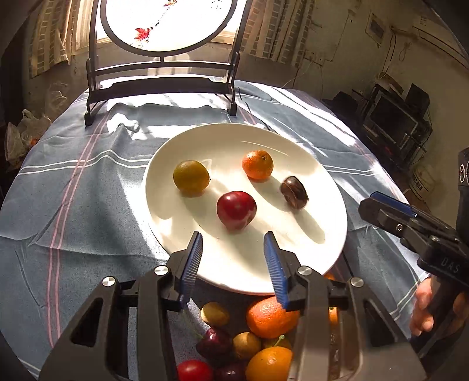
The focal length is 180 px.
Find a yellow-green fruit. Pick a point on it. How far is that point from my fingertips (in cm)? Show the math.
Where the fingertips would meet: at (232, 239), depth ≈ 13.1 cm
Yellow-green fruit: at (191, 176), depth ≈ 19.2 cm
Ahead = object depth − fingertip depth = 19.2 − 13.1 = 6.1 cm
Right of the fingertips ≈ -4.4 cm
Down from the fingertips ≈ -5.2 cm
Straight-line distance = √(ahead² + right² + down²) = √(6.1² + (-4.4)² + (-5.2)²) = 9.1 cm
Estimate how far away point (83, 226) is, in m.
0.15
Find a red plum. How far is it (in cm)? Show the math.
Position in the image: (236, 209)
Edges: (220, 221), (252, 197)
Apparent size = √((252 − 220)² + (221 − 197)²) = 40 px
True size ≈ 3.8 cm
Depth = focal length × true size / apparent size = 180 × 3.8 / 40 = 17.1 cm
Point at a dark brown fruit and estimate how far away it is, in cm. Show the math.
Position in the image: (294, 192)
Edges: (286, 178), (303, 208)
Apparent size = √((303 − 286)² + (208 − 178)²) = 34 px
True size ≈ 4.2 cm
Depth = focal length × true size / apparent size = 180 × 4.2 / 34 = 22.2 cm
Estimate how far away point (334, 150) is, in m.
0.40
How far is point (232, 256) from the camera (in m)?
0.17
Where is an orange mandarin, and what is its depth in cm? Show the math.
Position in the image: (257, 164)
Edges: (245, 172), (272, 159)
Apparent size = √((272 − 245)² + (172 − 159)²) = 30 px
True size ≈ 4.1 cm
Depth = focal length × true size / apparent size = 180 × 4.1 / 30 = 24.6 cm
